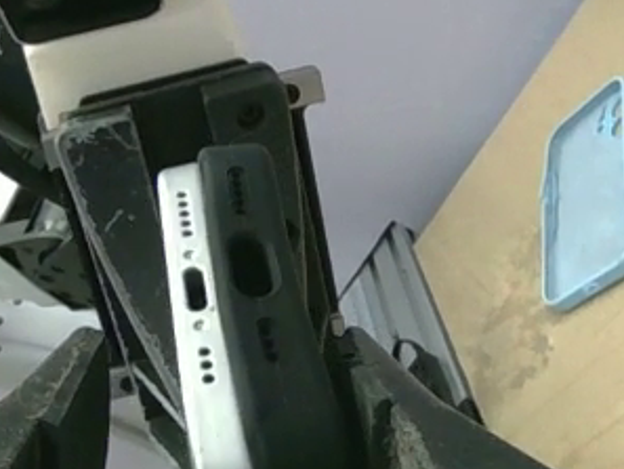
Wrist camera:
Distance of the spot at (507, 213) from the lens? Report lengths in cm. Roughly is fine. Answer in JSON.
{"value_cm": 68}
Distance of the spot at (496, 451) from the lens? Report lengths in cm. Roughly is fine. Answer in JSON.
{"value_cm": 9}
Distance of the spot at (505, 45) from the lens? Report lengths in cm. Roughly is fine. Answer in JSON.
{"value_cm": 76}
Distance of the spot at (484, 415) from the lens? Report lengths in cm. Roughly is fine. Answer in JSON.
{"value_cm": 59}
Distance of the spot at (227, 457) from the lens? Report lengths in cm. Roughly is fine. Answer in JSON.
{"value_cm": 12}
Distance of the spot at (85, 129) from the lens? Report lengths in cm. Roughly is fine. Answer in JSON.
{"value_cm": 23}
From where this photo was taken, how far away is the spot at (463, 99)? Report lengths in cm. Roughly is fine. Answer in JSON.
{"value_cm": 78}
If you measured straight from the spot at (463, 99) to the spot at (507, 213) with a ruler, what would you get? Report lengths in cm. Roughly is fine. Answer in JSON.
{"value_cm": 14}
